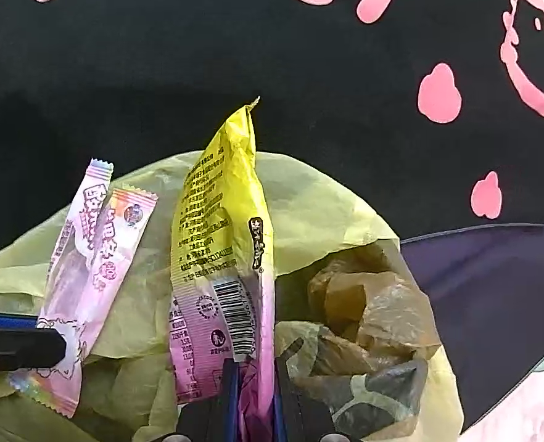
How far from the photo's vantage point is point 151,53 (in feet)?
0.723

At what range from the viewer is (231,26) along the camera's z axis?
0.233 m

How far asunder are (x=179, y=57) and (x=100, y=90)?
2.13 inches

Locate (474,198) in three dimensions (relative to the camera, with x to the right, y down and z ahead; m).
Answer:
(0.262, -0.037, 0.448)

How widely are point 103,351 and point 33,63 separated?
7.46 inches

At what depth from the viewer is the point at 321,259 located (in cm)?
15.1

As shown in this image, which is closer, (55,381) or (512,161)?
(55,381)

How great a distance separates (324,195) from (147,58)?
0.481 ft

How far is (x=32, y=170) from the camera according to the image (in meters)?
0.218

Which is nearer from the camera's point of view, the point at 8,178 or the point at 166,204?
the point at 166,204

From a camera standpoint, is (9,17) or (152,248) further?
(9,17)

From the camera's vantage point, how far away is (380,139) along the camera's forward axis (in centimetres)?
32.3

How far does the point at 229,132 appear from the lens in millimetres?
124

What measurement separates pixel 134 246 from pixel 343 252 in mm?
91

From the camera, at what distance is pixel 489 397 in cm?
35.2

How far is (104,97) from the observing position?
0.709 ft

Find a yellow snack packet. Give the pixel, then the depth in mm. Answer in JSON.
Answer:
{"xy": [222, 232], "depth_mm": 119}

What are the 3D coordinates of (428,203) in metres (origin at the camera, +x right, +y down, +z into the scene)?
(0.177, -0.024, 0.408)
